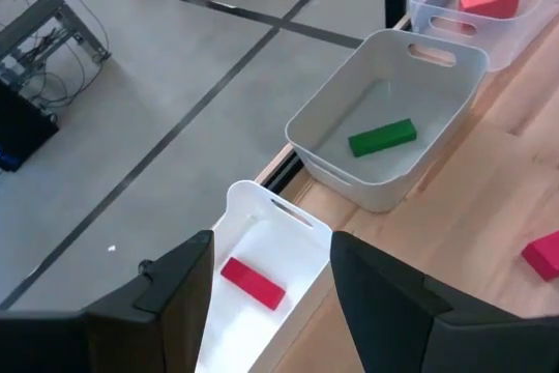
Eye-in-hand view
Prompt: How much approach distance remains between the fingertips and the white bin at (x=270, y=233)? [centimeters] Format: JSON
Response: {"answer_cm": 27.2}

